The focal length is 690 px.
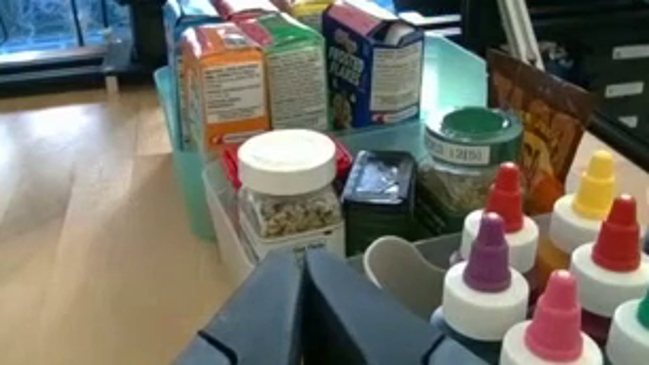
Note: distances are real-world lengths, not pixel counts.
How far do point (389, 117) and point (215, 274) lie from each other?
0.15m

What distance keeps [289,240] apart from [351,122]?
0.522ft

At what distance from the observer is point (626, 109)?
2.888 feet

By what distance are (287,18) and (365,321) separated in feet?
1.32

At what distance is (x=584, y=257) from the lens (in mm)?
256

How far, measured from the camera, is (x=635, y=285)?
9.57 inches

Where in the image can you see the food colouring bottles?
(586, 291)

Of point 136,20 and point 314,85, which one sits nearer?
point 314,85

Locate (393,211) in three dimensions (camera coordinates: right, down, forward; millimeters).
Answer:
(31, 13, 333)

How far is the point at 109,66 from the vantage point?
731 mm

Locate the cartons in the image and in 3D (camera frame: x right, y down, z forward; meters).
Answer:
(278, 79), at (-0.029, -0.063, 0.421)

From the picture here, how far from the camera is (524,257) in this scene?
26.7 cm

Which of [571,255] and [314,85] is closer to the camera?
[571,255]

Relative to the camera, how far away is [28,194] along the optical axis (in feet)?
1.69

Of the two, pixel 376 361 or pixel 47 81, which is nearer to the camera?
pixel 376 361

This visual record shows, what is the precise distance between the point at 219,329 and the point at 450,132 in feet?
0.89

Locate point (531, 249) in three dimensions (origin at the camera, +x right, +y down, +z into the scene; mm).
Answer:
(75, 24, 267)

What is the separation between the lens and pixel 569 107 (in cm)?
33.9

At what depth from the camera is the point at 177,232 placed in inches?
18.24

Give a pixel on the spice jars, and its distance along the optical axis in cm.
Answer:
(289,189), 31.2 cm
